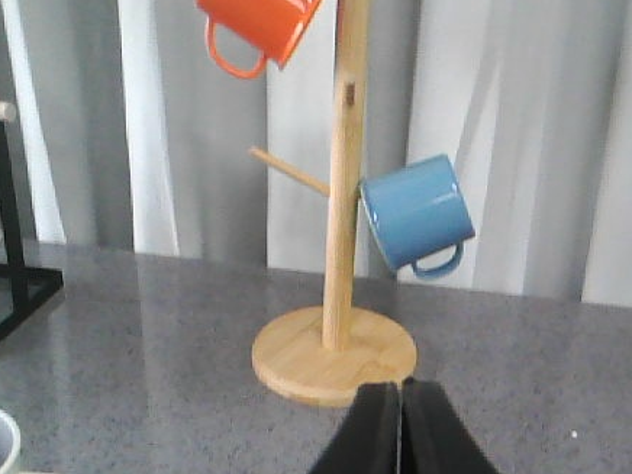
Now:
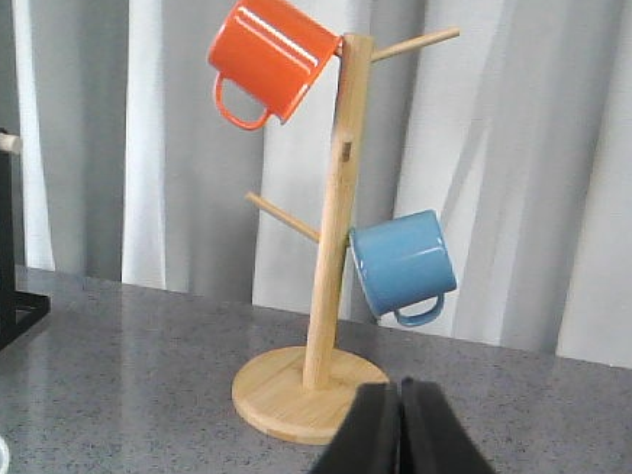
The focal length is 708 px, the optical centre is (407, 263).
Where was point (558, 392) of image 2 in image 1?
[586, 338]
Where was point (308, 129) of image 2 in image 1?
[310, 77]
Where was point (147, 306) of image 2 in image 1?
[160, 274]
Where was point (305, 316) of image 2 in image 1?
[320, 275]
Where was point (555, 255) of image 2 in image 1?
[577, 197]
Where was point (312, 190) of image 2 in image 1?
[320, 144]
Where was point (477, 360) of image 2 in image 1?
[501, 310]
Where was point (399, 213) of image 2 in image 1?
[411, 160]
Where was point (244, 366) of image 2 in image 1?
[262, 330]
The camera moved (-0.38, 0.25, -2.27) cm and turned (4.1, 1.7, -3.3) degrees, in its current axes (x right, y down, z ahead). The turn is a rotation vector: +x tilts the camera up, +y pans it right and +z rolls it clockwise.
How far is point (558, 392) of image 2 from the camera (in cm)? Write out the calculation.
Match in image 1: (586, 338)
Lens distortion: small
With the camera's turn undone = (586, 338) rotated by (-4.1, -1.7, 3.3) degrees = (560, 399)
Parallax in y = 399 - 392 = 7 px, too small to triangulate
Estimated depth ≈ 64.7 cm
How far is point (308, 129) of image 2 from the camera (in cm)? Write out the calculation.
Match in image 1: (310, 77)
Lens distortion: small
With the camera's turn undone = (310, 77) rotated by (-4.1, -1.7, 3.3) degrees = (300, 124)
Parallax in x = 300 - 308 = -8 px, too small to triangulate
Estimated depth ≈ 65.6 cm
